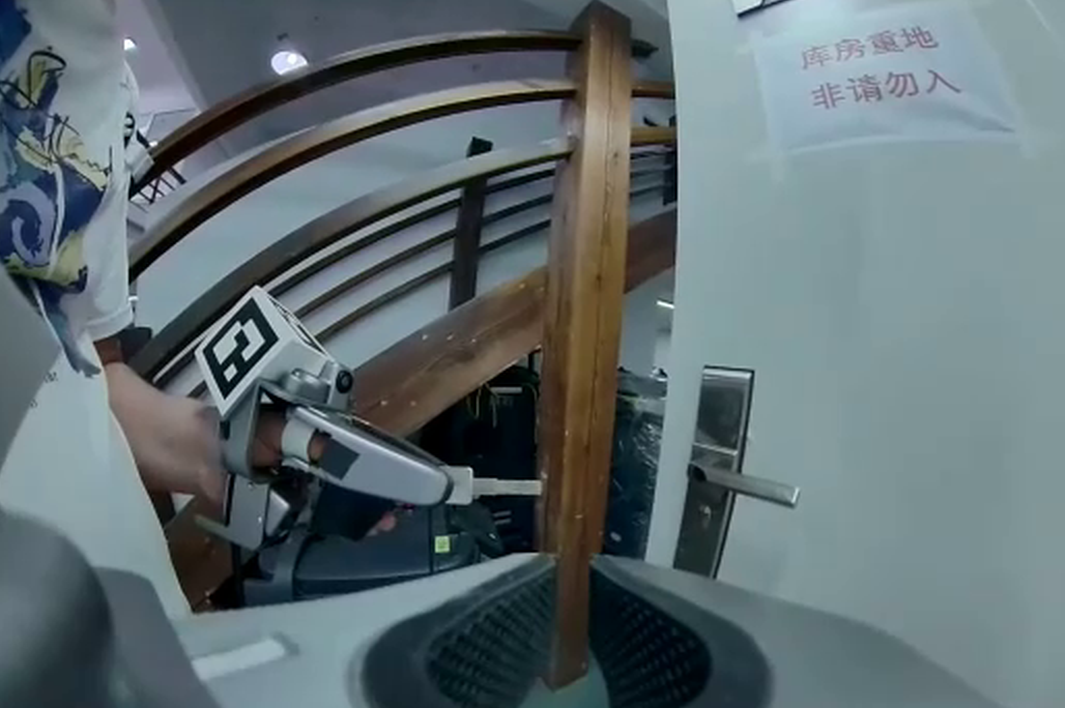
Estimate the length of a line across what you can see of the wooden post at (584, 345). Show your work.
Physical size ≈ 18.3 cm
Edge pixels: (545, 343), (617, 348)
Apparent size = √((617 - 545)² + (348 - 343)²) = 72 px
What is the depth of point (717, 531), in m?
0.384
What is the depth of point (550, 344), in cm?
79.3
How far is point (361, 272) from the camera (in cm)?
153.7
